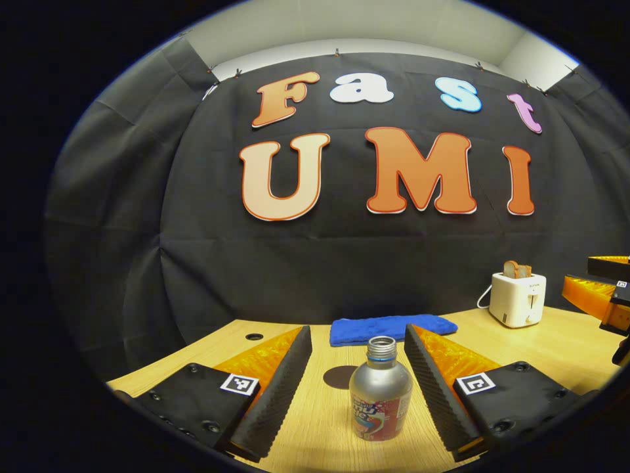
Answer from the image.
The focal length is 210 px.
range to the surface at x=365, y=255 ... 583 mm
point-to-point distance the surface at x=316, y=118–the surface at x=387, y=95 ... 281 mm
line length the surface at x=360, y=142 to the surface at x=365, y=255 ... 393 mm
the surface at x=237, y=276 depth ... 635 mm
